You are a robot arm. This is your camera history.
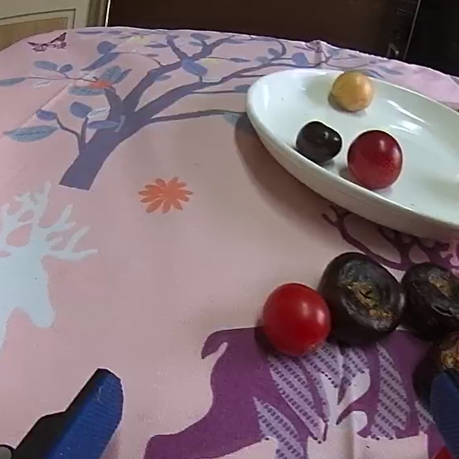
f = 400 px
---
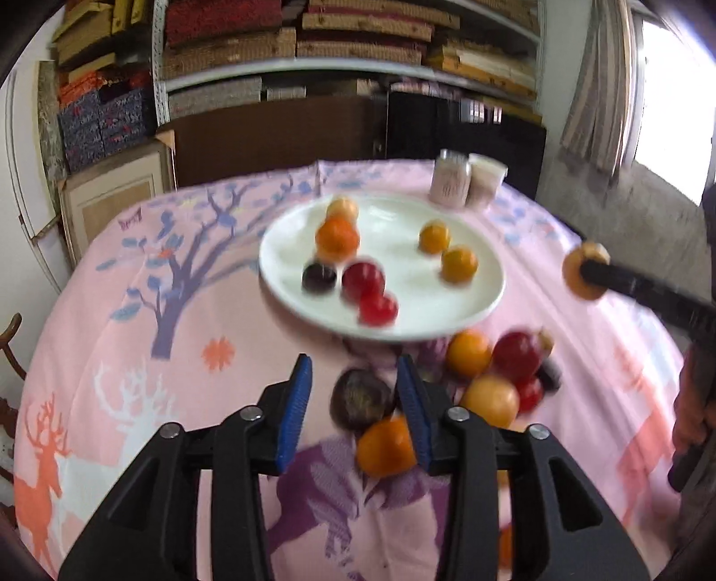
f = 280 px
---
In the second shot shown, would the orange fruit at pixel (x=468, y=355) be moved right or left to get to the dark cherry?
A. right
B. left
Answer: B
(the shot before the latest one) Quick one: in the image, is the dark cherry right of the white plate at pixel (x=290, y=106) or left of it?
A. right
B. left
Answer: A
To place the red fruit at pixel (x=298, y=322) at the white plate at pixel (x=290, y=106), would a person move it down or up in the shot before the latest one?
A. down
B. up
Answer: B
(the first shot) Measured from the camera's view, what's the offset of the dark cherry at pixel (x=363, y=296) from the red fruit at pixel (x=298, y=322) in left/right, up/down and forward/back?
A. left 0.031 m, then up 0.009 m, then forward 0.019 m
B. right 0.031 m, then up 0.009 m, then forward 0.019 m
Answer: B
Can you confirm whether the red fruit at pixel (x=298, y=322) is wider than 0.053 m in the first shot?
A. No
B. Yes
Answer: A
